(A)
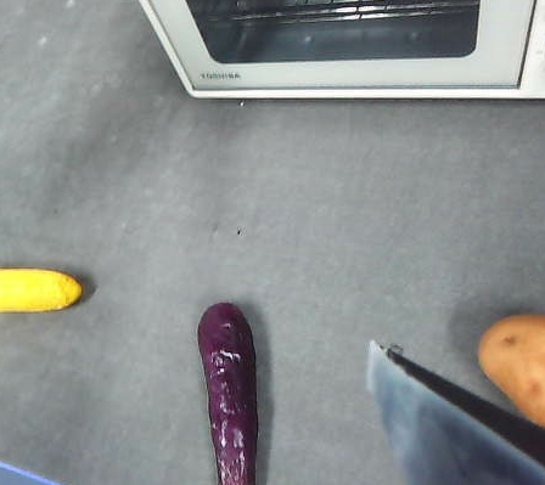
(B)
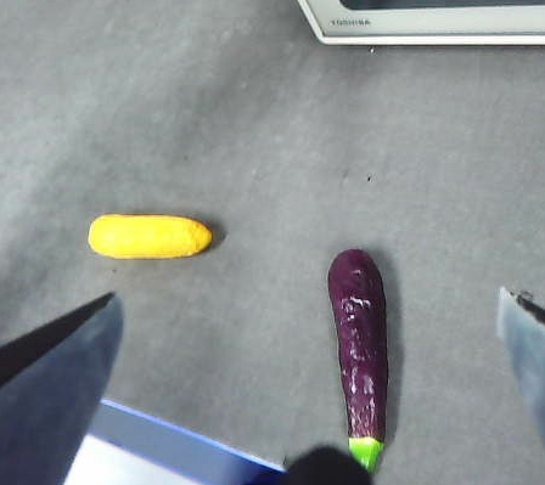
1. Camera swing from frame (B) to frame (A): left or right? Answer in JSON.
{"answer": "right"}
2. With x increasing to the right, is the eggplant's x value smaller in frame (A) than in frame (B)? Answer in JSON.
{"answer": "yes"}
